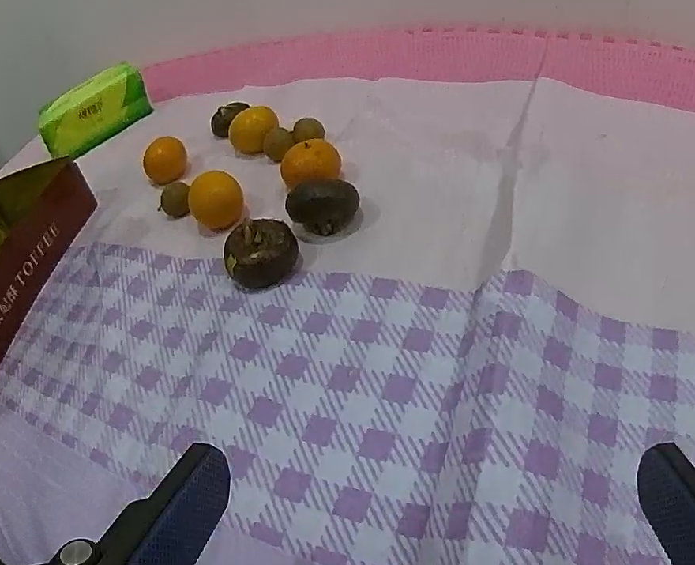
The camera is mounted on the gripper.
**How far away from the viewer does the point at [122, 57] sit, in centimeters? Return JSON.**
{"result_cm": 71.0}

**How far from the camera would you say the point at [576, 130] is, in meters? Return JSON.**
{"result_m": 0.308}

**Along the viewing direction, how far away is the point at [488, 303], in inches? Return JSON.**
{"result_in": 8.0}

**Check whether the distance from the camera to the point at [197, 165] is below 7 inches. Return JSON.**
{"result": false}

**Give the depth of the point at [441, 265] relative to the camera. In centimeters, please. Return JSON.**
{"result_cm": 25.0}

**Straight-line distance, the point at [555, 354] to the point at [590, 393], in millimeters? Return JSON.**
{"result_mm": 22}

